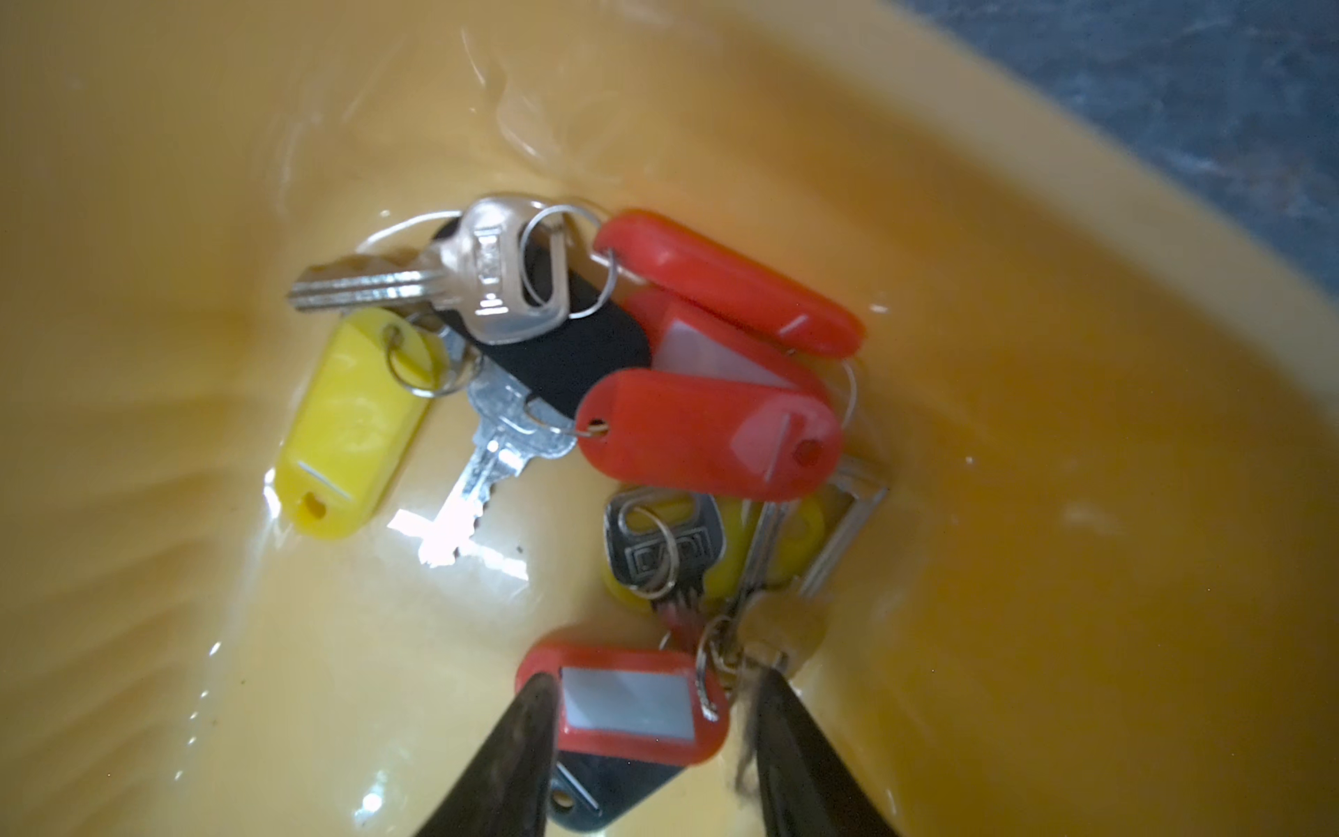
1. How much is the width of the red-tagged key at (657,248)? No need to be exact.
about 1cm
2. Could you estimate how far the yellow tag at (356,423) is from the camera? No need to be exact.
about 9cm
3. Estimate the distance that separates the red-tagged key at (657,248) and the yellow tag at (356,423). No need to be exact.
about 7cm
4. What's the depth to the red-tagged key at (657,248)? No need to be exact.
about 8cm
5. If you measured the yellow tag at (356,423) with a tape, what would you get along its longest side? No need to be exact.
about 5cm
